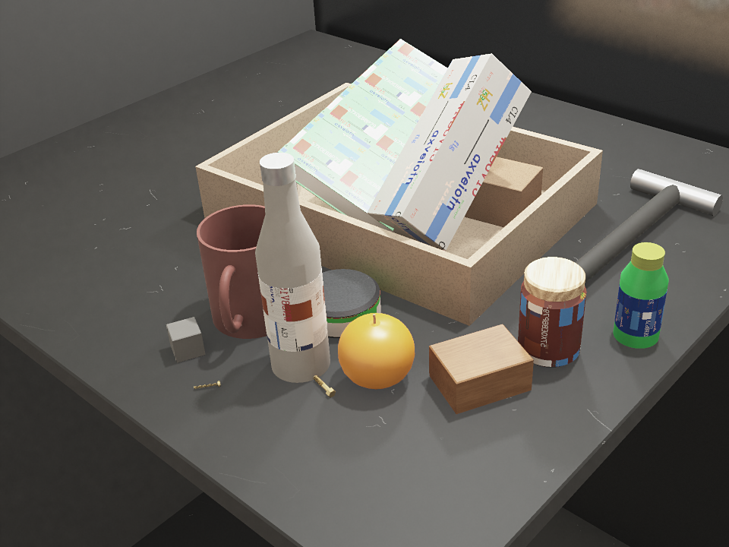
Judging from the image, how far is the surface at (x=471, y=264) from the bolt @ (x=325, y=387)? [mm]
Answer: roughly 193 millimetres
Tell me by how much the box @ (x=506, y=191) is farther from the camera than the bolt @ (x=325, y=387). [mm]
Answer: roughly 196 millimetres
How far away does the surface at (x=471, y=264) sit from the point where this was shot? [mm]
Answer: roughly 920 millimetres
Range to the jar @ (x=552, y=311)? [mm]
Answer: roughly 852 millimetres
